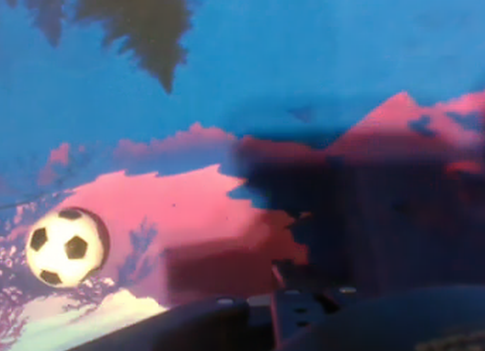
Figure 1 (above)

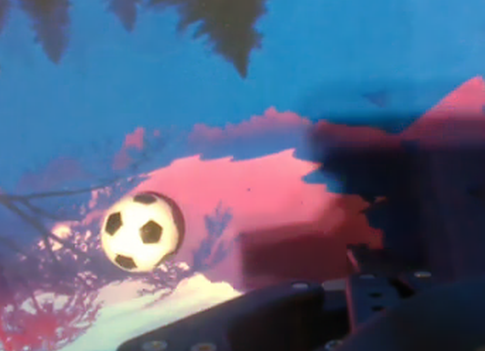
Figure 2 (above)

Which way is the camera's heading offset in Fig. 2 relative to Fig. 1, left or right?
left
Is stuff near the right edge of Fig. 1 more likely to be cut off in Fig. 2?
yes
